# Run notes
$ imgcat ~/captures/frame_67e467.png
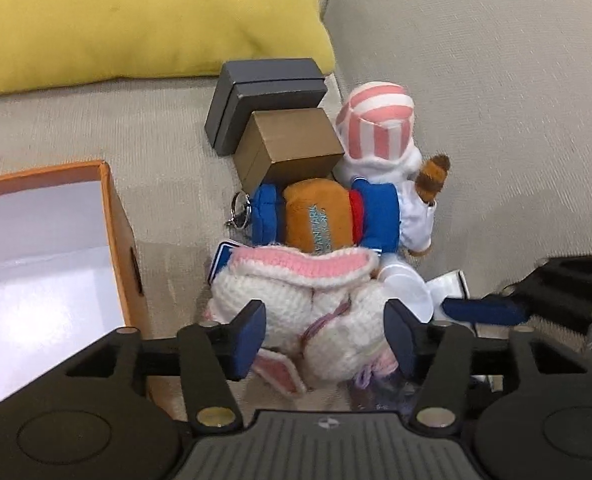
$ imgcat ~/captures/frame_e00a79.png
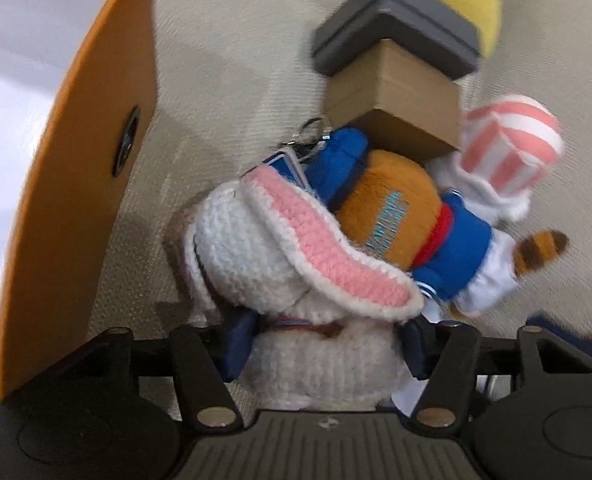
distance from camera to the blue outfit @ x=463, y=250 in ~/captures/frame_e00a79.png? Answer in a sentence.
It's roughly 16.3 centimetres from the lens.
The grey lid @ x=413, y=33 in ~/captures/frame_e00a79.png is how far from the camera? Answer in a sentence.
It's roughly 15.6 centimetres from the lens.
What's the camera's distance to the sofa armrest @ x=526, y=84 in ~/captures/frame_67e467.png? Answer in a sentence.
The camera is 25.1 centimetres from the sofa armrest @ x=526, y=84 in ~/captures/frame_67e467.png.
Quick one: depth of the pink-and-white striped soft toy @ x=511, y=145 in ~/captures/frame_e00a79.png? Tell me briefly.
Looks like 15.8 centimetres.
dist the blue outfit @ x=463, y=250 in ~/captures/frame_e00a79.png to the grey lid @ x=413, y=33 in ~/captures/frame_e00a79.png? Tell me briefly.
Estimated: 10.9 centimetres.
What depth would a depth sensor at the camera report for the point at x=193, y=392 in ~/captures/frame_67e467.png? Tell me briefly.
Estimated at 7.2 centimetres.
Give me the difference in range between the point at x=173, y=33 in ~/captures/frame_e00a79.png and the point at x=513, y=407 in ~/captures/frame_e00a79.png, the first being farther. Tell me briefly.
by 10.2 centimetres
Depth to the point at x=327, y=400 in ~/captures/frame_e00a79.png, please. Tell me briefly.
Looks like 11.8 centimetres.
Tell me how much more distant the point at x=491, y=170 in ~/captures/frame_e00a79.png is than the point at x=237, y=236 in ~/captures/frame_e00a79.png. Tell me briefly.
About 4.5 centimetres further away.
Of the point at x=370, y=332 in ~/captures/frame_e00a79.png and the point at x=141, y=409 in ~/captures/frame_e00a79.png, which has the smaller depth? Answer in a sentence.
The point at x=141, y=409 in ~/captures/frame_e00a79.png is closer.
